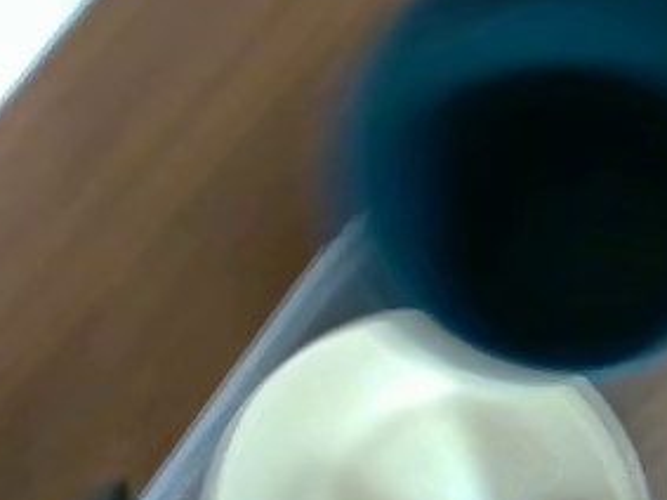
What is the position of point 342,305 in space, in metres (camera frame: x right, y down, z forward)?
(0.005, 0.023, 0.322)

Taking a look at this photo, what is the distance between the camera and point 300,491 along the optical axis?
1.136 ft

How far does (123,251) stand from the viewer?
46.4 centimetres

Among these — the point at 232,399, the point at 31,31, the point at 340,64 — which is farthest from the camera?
the point at 31,31

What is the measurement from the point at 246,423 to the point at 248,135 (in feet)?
0.615

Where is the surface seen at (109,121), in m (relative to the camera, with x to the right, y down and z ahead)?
(-0.134, -0.078, 0.481)

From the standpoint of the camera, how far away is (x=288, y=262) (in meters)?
0.423

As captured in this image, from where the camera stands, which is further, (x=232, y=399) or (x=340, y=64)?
(x=340, y=64)

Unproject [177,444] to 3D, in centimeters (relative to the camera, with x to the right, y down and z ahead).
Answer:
(-8.4, 10.6, 43.2)

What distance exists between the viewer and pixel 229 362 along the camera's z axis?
428mm

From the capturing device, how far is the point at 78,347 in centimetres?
46.5

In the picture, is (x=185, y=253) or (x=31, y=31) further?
(x=31, y=31)

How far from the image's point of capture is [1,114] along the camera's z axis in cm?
51.2

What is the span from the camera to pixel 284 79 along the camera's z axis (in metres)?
0.440

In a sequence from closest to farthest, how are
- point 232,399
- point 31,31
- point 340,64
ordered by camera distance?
1. point 232,399
2. point 340,64
3. point 31,31

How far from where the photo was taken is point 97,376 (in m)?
0.458

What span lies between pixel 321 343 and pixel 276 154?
16.1 cm

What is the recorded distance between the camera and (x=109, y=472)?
446 millimetres

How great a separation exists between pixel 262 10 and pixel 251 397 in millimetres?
242

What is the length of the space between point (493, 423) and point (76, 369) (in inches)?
9.99

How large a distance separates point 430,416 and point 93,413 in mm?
210

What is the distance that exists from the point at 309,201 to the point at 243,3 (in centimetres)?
13.0
